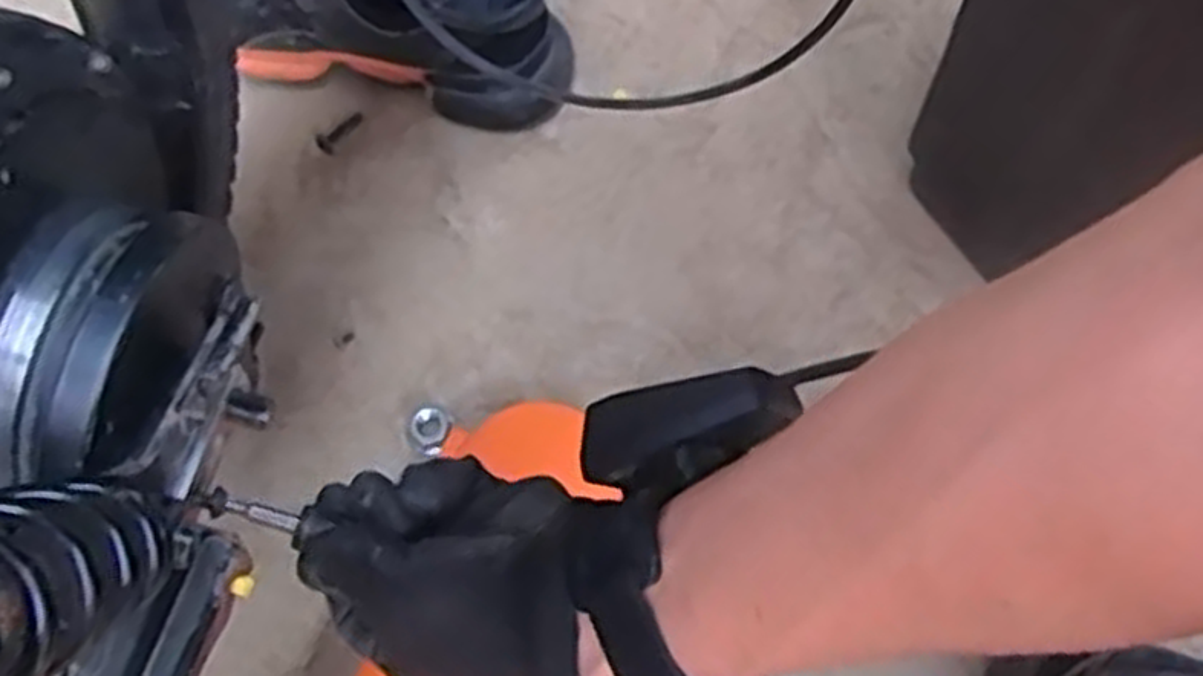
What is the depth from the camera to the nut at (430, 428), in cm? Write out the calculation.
Edges: (439, 407), (418, 452)
Actual size across the view ≈ 2.7 cm
Size in pixels = √((439 - 418)² + (452 - 407)²) = 50 px
Focal length ≈ 1100 px
Distance = focal length × actual size / size in pixels = 1100 × 2.7 / 50 = 59.4 cm
